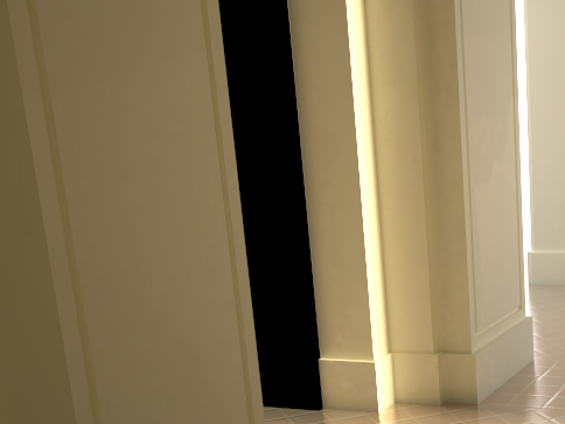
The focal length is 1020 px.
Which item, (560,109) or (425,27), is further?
(560,109)

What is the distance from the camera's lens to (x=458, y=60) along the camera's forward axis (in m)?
8.04

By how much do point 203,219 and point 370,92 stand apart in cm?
345

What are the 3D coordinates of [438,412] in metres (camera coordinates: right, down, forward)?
(1.25, 1.61, 8.10)

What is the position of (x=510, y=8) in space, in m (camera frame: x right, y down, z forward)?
(1.97, -1.73, 9.08)

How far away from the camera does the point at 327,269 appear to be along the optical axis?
27.5ft

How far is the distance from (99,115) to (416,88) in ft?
13.1

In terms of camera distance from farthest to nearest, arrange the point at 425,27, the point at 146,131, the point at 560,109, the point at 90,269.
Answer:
the point at 560,109, the point at 425,27, the point at 146,131, the point at 90,269

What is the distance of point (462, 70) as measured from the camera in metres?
8.17

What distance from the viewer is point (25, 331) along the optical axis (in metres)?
4.44

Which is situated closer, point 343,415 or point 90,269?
point 90,269

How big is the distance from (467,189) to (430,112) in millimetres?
663

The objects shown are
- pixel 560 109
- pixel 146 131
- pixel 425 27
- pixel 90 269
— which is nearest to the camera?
pixel 90 269

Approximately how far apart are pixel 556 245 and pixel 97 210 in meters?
9.55

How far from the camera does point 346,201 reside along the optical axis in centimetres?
823

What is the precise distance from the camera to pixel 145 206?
482cm

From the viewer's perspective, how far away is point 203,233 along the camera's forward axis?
519 cm

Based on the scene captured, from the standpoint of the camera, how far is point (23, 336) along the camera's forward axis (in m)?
4.45

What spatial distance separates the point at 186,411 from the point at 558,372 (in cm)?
496

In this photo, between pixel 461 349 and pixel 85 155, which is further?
pixel 461 349

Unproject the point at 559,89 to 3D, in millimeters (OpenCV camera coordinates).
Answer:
(3429, -1514, 12839)

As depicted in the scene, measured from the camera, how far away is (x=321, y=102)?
27.0 ft

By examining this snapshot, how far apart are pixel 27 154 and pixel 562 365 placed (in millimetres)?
6278
